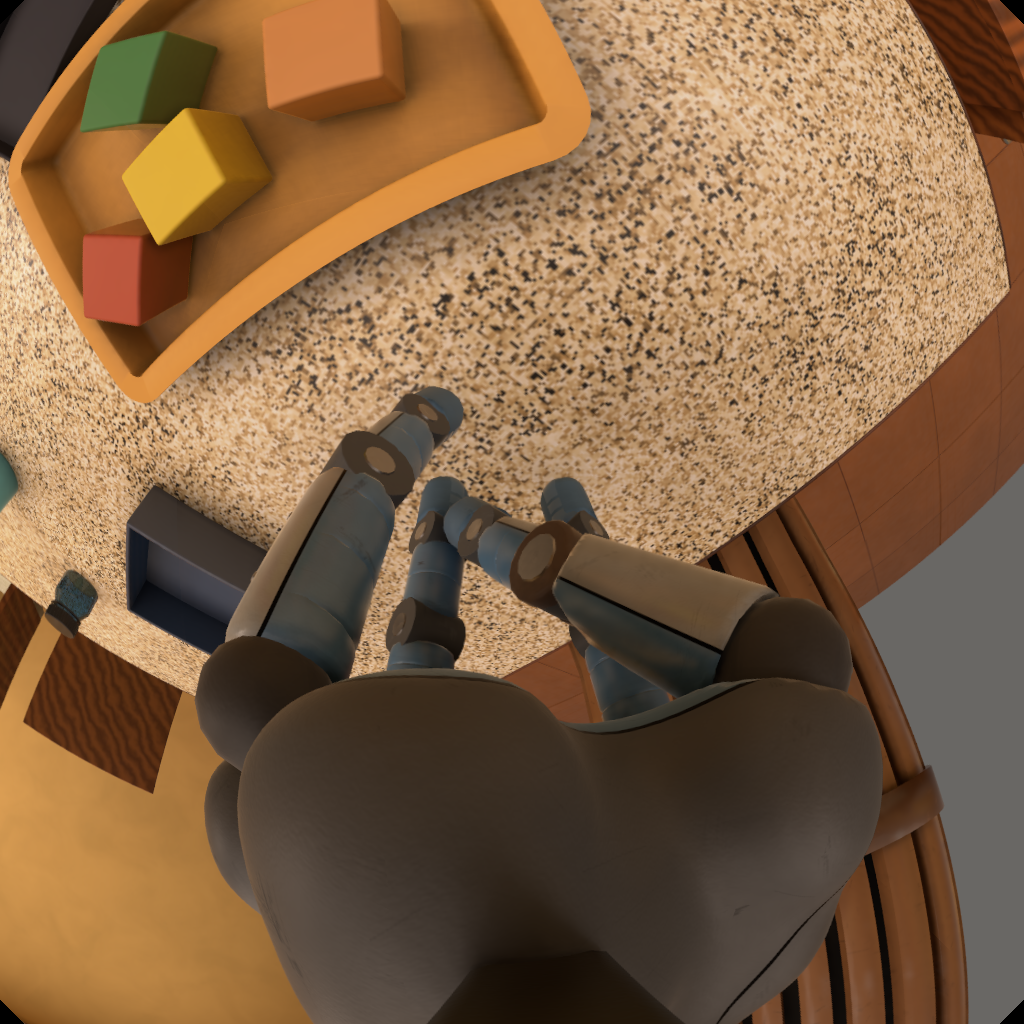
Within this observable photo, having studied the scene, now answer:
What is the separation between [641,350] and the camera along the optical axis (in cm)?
18.8

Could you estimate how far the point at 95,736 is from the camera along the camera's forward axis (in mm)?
584

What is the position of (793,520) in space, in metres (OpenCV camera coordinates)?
(0.315, 0.009, 0.405)

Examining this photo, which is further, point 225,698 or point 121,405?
point 121,405

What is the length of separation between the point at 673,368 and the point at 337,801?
21.5cm

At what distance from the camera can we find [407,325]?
0.578 feet

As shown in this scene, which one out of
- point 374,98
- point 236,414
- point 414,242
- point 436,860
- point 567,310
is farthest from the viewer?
point 236,414

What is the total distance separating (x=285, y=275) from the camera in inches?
5.06

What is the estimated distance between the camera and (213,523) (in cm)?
24.6

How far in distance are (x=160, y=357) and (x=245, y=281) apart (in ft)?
0.206

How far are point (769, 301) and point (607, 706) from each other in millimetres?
198

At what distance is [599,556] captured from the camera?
87 mm

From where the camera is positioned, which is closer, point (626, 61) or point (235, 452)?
point (626, 61)

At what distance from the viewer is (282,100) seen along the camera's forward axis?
75 mm

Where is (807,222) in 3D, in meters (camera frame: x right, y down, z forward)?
(0.143, -0.140, 0.137)

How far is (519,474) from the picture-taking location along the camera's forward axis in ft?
0.774

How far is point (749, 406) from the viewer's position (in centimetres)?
20.9

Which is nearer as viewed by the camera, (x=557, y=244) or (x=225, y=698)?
(x=225, y=698)

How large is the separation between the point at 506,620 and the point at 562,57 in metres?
0.344

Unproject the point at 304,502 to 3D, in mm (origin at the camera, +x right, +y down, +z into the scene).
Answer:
(-43, -2, 80)

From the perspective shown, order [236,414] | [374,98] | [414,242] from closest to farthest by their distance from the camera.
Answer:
[374,98] → [414,242] → [236,414]

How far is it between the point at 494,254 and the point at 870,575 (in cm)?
243.7

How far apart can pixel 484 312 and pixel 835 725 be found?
0.186m
